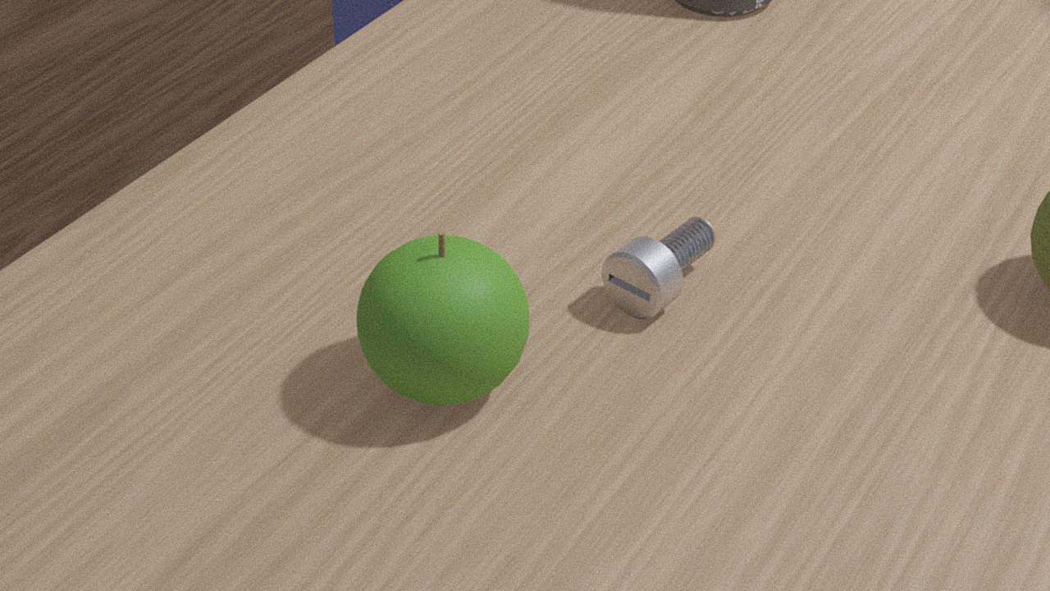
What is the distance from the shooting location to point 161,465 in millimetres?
560

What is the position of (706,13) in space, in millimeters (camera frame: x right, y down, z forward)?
(98, -151, 834)

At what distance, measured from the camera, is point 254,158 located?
2.359ft

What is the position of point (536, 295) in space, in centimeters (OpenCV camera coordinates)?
(0.5, 0.0, 64.2)

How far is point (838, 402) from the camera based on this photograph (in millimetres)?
593

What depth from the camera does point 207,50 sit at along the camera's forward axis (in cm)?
120.8

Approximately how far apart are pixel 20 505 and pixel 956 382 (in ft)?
1.15

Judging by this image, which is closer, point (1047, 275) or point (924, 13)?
point (1047, 275)

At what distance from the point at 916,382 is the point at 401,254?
0.21 m

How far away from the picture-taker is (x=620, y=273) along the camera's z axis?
0.62 metres

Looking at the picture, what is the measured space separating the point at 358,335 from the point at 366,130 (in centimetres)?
19.1

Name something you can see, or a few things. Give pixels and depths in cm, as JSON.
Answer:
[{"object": "bolt", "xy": [655, 268], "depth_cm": 61.3}]

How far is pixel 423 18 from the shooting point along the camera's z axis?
0.83 m

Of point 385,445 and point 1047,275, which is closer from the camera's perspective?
point 385,445

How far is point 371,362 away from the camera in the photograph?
57.0 centimetres

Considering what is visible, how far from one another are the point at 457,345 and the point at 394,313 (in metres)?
0.03

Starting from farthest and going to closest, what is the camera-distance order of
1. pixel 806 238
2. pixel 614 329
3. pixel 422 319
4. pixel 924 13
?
pixel 924 13, pixel 806 238, pixel 614 329, pixel 422 319

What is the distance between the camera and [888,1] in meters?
0.85
